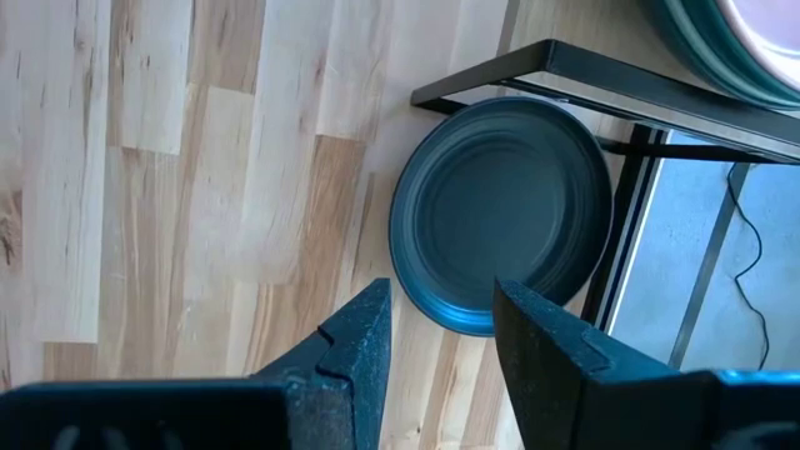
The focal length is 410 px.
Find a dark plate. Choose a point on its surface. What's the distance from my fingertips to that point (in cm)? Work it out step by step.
Where the fingertips would meet: at (446, 295), depth ~ 10.9 cm
Dark plate: at (499, 211), depth ~ 34.7 cm
Forward = object depth - fingertip depth = 34.7 - 10.9 = 23.8 cm
Right of the fingertips ~ 6.8 cm
Down from the fingertips ~ -3.1 cm
Distance = sqrt(forward**2 + right**2 + down**2) = sqrt(23.8**2 + 6.8**2 + (-3.1)**2) = 24.9 cm
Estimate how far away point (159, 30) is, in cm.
25.6
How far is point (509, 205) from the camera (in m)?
0.348
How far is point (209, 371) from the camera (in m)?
0.318
